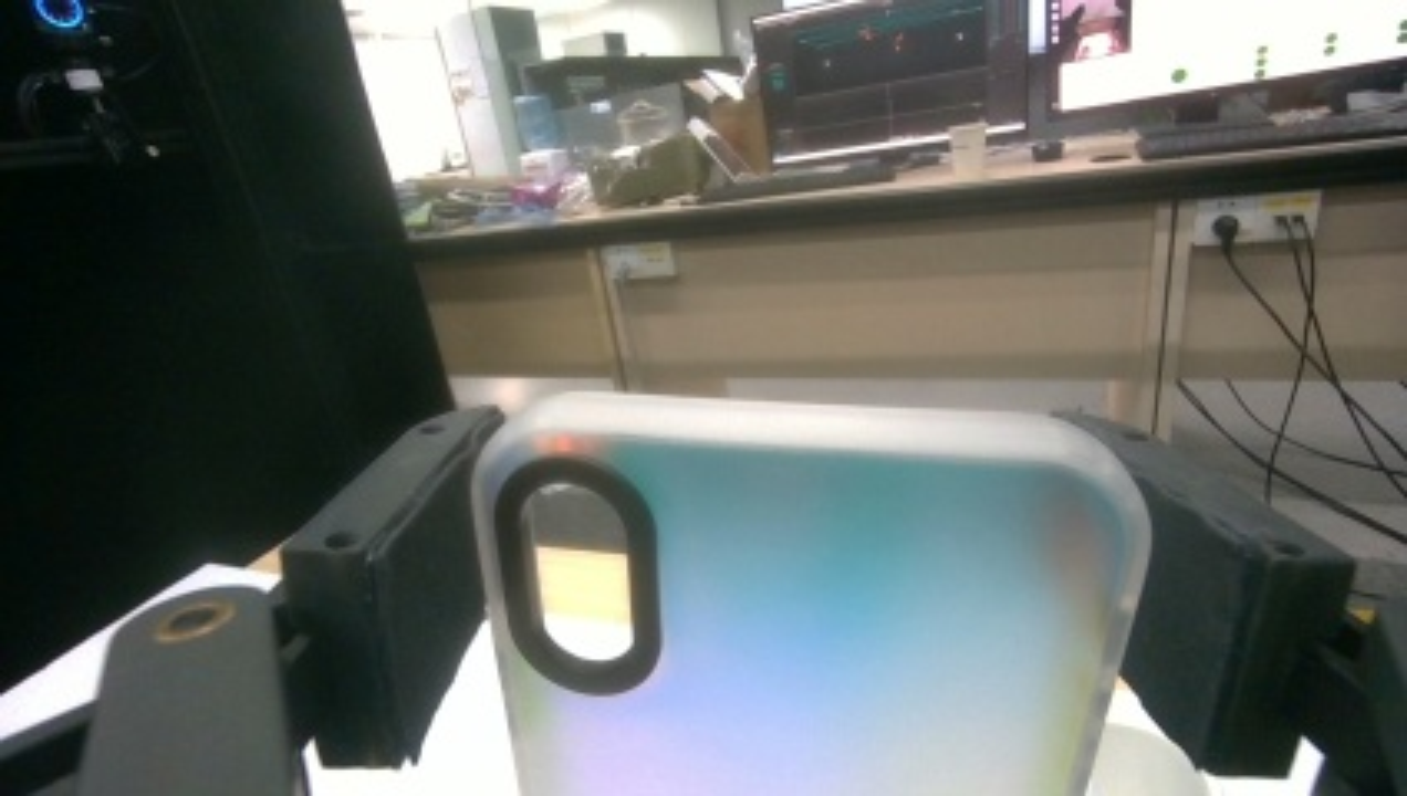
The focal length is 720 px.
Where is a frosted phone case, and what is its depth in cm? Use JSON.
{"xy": [890, 555], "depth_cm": 7.7}
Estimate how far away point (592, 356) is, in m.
1.866
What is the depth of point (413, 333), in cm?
141.7
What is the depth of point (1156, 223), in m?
1.312
